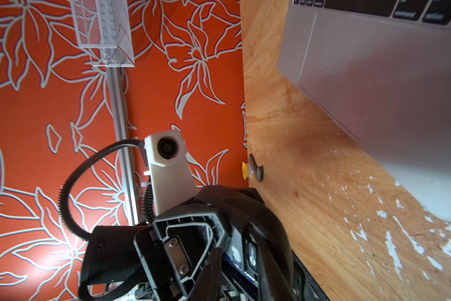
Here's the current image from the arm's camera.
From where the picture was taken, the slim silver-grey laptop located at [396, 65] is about 14 centimetres away.
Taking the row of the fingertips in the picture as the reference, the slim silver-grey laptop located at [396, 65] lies above it.
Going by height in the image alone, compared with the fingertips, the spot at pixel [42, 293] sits lower.
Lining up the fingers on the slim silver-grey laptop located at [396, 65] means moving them 12 centimetres right and 8 centimetres up.
